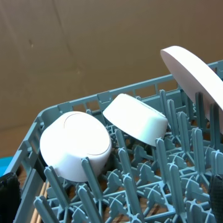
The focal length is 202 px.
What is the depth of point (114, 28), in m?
0.548
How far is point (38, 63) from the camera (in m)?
0.594
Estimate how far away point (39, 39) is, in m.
0.566
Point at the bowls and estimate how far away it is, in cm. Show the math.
Pixel: (74, 147)
Edges: (53, 122), (102, 171)
Size in the image = sqrt((102 - 53)^2 + (171 - 122)^2) = 69 px
Physical size: about 10.9 cm
Distance = focal length * physical size / size in the image = 202 * 10.9 / 69 = 31.9 cm
